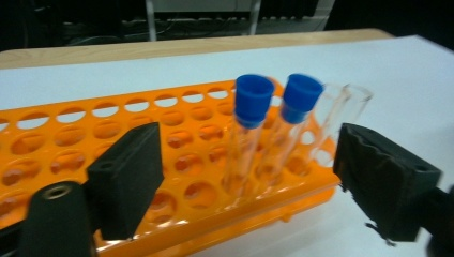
Input: how long the blue cap at pixel 254,86 is? Measure in inches. A rough figure will do. Number only.
Output: 1
Input: What's the camera depth reading for the orange rack? Measure in inches. A rough figure will do. Number only.
Output: 6
Input: Would the blue cap at pixel 254,86 make it through a 1 inch-wide passage? Answer yes or no.
Output: yes
